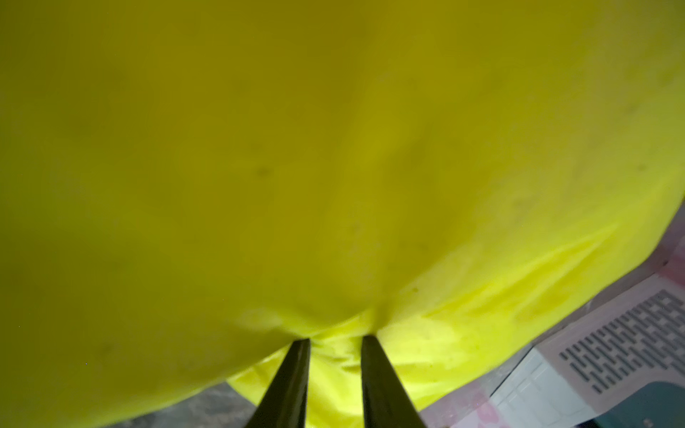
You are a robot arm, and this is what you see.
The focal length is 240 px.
What depth would a depth sensor at the camera report for the spot at pixel 376,397? Answer in a sentence.

Along the camera's viewing axis, the spot at pixel 376,397 is 7.1 cm out.

What's the depth of the spot at pixel 279,380 in this frame? Answer in a sentence.

From the lens, the spot at pixel 279,380 is about 7.0 cm away.

Depth ordering question: the spot at pixel 274,395 in front of the spot at pixel 552,346 relative to the camera?

yes

Which is the more distant of the spot at pixel 367,395 and the spot at pixel 573,396? Answer in a sentence.

Of the spot at pixel 367,395 and the spot at pixel 573,396, the one farther from the camera is the spot at pixel 573,396.

Tell me the distance from the viewpoint to the spot at pixel 191,413. Answer in a sentence.

The z-distance from the camera to the spot at pixel 191,413 is 11.2 cm.

Straight-line distance, the spot at pixel 376,397 to the spot at pixel 274,395? Answer in a sentence.

The spot at pixel 376,397 and the spot at pixel 274,395 sit about 3.0 cm from each other.

